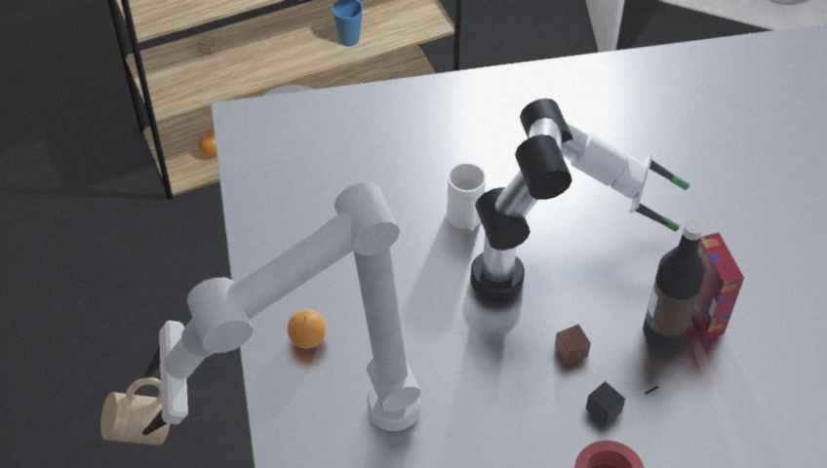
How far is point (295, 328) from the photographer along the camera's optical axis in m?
2.25

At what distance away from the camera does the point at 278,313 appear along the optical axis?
2.33 metres

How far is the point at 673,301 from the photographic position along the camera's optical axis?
2178 millimetres

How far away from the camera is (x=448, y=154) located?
2557mm

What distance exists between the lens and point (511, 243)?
2224 millimetres

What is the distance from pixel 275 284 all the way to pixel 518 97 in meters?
1.06

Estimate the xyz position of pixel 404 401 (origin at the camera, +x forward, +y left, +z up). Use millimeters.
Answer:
(2131, 15, -271)

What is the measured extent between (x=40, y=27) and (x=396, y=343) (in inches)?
95.17

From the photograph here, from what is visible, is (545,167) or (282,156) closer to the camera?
(545,167)

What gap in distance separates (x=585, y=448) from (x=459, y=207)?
20.48 inches

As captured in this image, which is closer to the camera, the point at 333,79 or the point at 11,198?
the point at 11,198

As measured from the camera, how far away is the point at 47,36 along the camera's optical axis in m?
3.98

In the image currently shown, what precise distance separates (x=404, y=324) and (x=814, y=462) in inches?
28.63

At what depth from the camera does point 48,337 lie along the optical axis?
332.9cm

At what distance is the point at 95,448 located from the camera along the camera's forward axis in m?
3.14

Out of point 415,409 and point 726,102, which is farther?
point 726,102

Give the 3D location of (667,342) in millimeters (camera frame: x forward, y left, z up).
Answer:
(2276, -440, -188)
